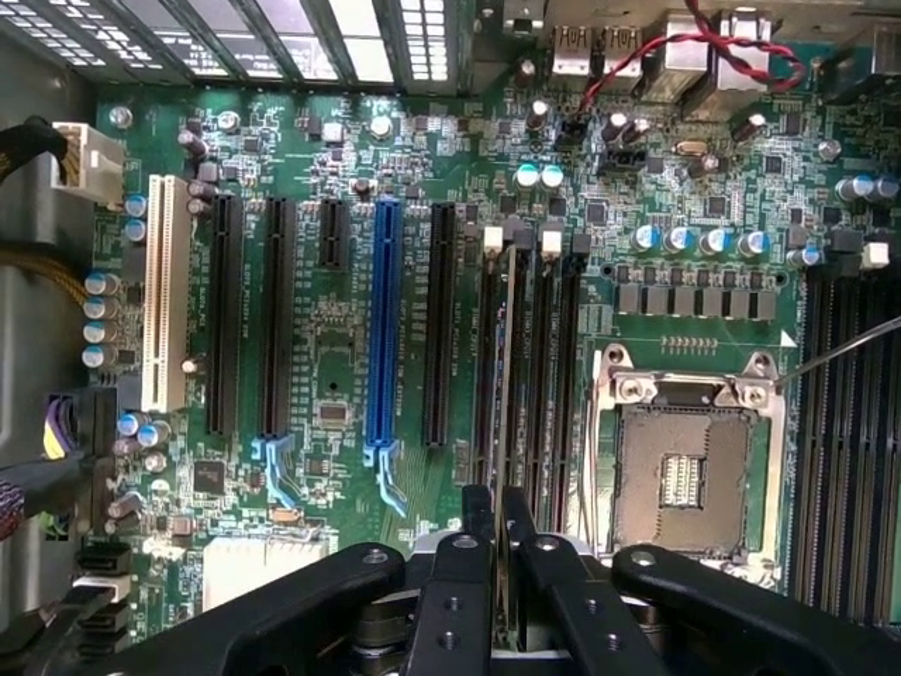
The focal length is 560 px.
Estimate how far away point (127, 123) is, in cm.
21.0
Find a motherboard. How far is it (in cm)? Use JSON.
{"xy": [370, 306], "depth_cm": 21.2}
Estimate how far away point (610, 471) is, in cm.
21.2
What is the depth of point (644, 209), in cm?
21.1
